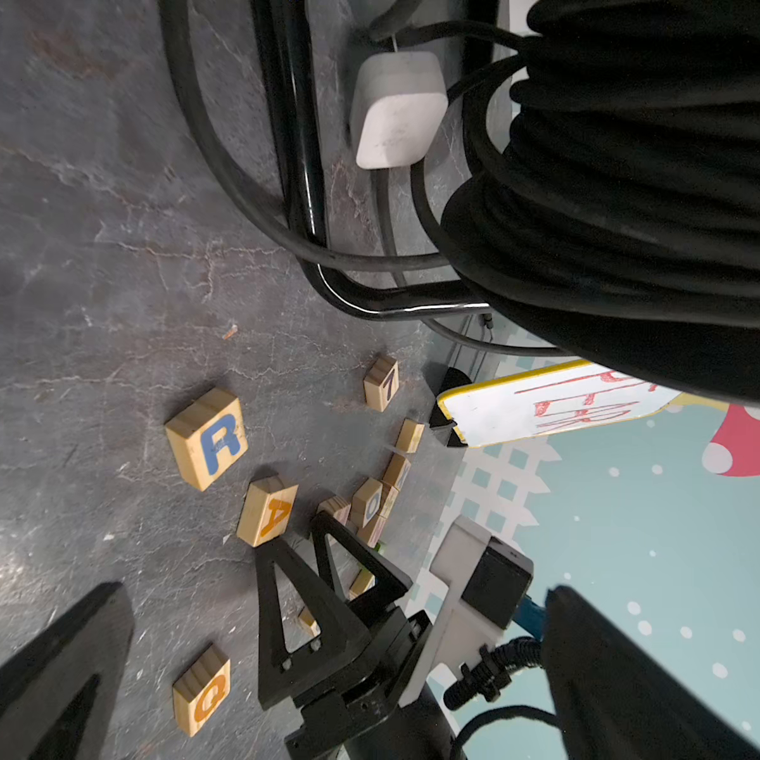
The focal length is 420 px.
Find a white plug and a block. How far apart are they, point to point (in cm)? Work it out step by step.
White plug: at (401, 101), depth ≈ 17.7 cm
Block: at (207, 436), depth ≈ 17.4 cm
Difference across the image ≈ 15.3 cm
Depth difference = 17.7 - 17.4 = 0.3 cm
Straight-line distance = √(difference across the image² + depth difference²) = √(15.3² + 0.3²) = 15.3 cm
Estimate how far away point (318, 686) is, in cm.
22.2
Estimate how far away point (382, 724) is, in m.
0.225
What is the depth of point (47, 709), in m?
0.070
